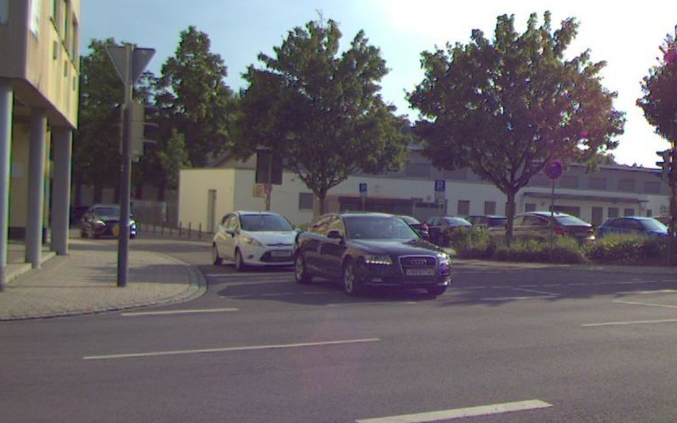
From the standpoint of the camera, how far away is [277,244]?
21.6 meters

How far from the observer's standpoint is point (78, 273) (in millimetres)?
17327

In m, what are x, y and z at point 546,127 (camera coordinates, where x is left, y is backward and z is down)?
(-6.40, -26.07, -2.50)

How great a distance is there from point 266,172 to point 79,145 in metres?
37.8

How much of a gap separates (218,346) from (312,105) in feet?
92.6

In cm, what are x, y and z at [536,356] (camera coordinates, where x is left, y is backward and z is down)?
(-197, -845, 139)

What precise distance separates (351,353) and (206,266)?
1242cm

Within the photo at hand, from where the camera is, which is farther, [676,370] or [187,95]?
[187,95]

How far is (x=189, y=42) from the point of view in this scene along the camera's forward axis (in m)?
78.0

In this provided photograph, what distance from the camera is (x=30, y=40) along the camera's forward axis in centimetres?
1503

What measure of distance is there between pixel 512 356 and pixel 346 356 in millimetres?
1630

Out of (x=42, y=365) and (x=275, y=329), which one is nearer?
(x=42, y=365)

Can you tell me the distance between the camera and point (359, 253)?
49.0ft

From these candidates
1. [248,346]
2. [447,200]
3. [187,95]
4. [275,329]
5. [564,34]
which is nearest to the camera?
[248,346]

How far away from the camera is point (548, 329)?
1010cm

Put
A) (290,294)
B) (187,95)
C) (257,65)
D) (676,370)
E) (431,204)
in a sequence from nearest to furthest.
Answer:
1. (676,370)
2. (290,294)
3. (257,65)
4. (431,204)
5. (187,95)

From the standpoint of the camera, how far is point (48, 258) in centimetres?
2027

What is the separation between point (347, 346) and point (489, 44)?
18.1 m

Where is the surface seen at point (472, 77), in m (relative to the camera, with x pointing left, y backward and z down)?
(-4.07, -26.07, -3.92)

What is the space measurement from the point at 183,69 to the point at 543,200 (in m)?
35.4

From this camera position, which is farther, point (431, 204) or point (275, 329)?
point (431, 204)

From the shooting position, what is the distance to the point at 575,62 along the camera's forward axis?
93.9 feet

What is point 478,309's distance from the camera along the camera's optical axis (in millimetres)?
12184
